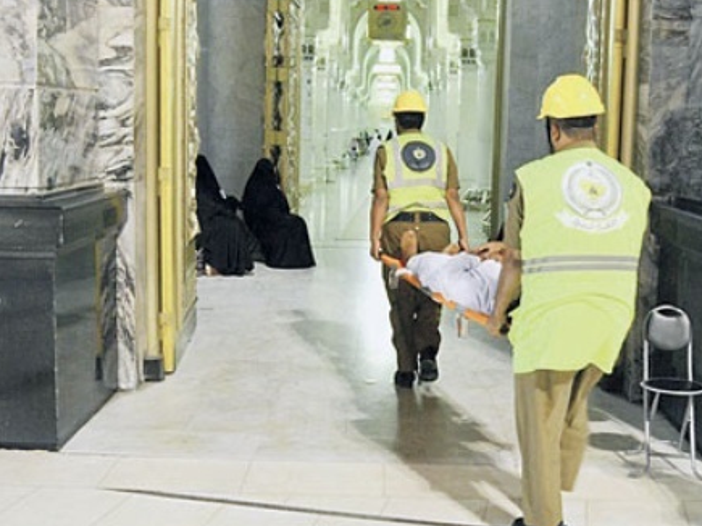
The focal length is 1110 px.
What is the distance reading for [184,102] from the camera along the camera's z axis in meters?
7.02

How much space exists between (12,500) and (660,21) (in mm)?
4216

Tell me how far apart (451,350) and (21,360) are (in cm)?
346

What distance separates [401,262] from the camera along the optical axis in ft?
21.3

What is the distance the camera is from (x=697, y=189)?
5.76 meters

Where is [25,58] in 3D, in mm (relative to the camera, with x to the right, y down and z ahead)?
(-1519, -952, 5224)

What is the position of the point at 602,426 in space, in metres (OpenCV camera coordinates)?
(1.36, 0.89, 5.97)

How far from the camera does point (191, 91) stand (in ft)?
24.2

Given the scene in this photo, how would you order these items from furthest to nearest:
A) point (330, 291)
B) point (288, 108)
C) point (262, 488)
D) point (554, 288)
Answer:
point (288, 108) > point (330, 291) > point (262, 488) > point (554, 288)

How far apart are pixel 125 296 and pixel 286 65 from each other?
23.6 ft

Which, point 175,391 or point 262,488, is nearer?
point 262,488

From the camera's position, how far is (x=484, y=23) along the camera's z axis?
20.6m

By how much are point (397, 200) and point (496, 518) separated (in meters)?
2.66

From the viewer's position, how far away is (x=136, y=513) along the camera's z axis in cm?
455

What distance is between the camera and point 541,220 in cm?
399

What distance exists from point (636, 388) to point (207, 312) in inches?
155

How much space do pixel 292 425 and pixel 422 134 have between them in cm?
197

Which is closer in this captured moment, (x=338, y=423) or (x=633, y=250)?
(x=633, y=250)

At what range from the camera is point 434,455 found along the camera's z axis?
5.45 m

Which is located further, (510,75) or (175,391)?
(510,75)

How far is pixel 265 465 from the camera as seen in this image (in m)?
5.21

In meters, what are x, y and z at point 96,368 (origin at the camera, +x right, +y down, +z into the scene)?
(-1.37, 0.57, 6.02)

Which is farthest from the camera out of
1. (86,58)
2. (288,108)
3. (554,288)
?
(288,108)
